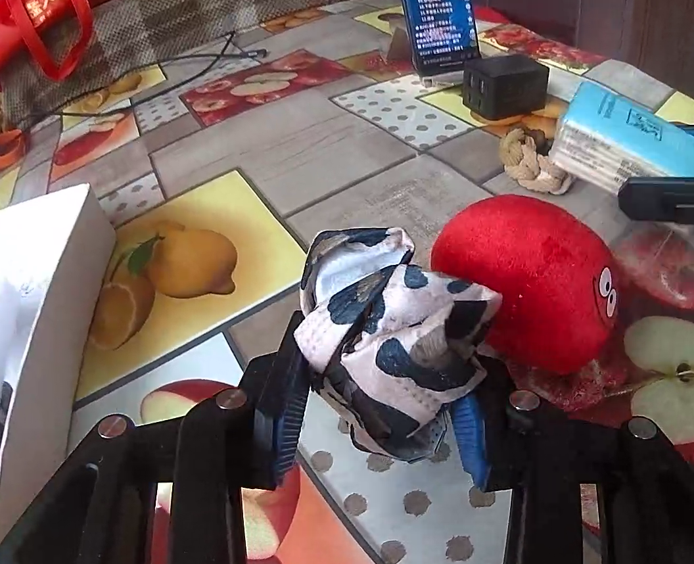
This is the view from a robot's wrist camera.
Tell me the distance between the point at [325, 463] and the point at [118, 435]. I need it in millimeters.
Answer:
About 83 mm, straight-line.
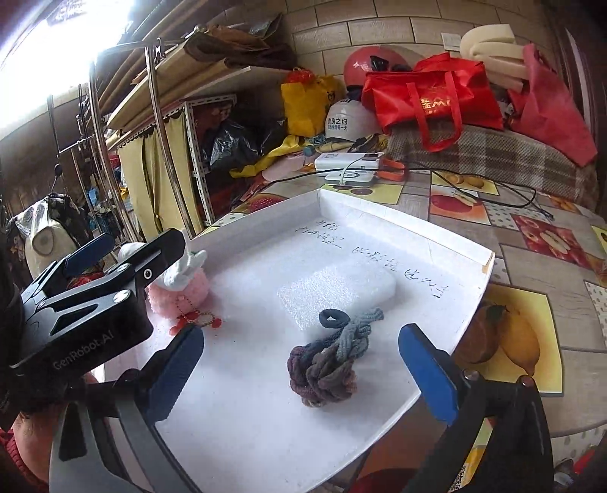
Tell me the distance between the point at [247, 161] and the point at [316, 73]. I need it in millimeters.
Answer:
About 543 mm, straight-line.
